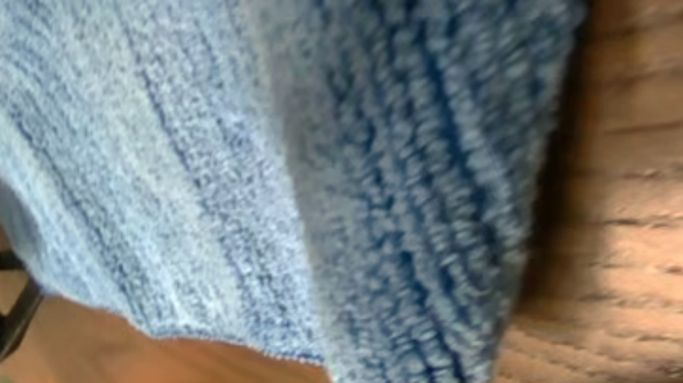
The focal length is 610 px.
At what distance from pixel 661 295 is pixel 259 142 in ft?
0.208

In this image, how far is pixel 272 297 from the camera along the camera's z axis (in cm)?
12.3

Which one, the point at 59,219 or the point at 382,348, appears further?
the point at 59,219

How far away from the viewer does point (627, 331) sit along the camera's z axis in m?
0.072

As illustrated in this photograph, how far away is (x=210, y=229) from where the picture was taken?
0.131 meters

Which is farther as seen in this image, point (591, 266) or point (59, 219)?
point (59, 219)

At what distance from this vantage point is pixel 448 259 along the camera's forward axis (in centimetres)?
6.2

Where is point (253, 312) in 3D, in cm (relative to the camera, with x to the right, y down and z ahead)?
(-1.9, 2.7, 13.2)

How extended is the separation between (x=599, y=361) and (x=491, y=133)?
3.6 cm

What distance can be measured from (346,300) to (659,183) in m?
0.034

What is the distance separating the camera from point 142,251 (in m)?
0.165

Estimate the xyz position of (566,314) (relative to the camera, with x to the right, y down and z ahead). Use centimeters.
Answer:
(2.8, 1.5, 7.7)

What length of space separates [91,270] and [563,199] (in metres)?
0.175

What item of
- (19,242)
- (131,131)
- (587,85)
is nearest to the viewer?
(587,85)

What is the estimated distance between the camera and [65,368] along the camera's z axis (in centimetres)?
39.7

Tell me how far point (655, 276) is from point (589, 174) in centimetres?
1.3

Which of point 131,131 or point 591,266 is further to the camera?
point 131,131

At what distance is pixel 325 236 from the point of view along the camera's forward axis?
0.230 feet

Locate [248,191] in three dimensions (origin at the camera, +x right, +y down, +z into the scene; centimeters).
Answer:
(-1.8, 0.0, 11.3)

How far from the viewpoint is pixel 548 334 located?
0.081 meters

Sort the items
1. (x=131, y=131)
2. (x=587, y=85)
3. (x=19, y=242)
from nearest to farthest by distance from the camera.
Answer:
(x=587, y=85) < (x=131, y=131) < (x=19, y=242)

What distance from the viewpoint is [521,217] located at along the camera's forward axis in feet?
0.206
